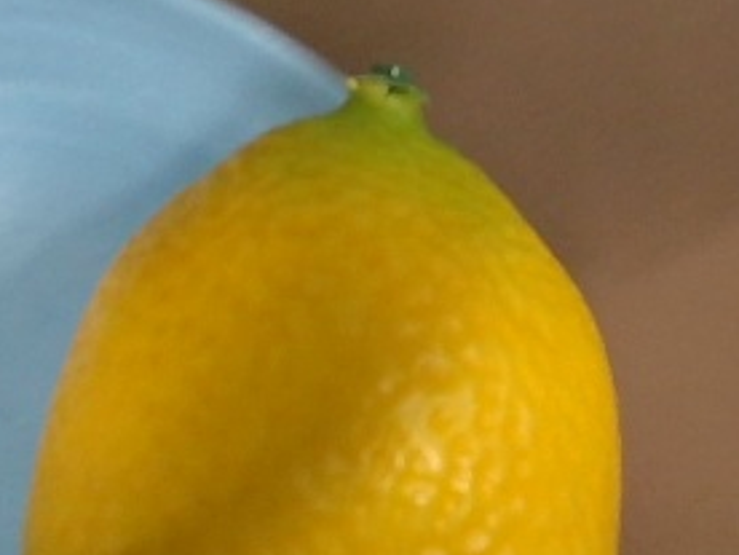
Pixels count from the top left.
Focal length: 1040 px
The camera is 191 mm above the tabletop.
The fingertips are 54 mm off the tabletop.
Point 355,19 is 0 mm above the tabletop.
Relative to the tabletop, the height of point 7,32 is 16 mm.
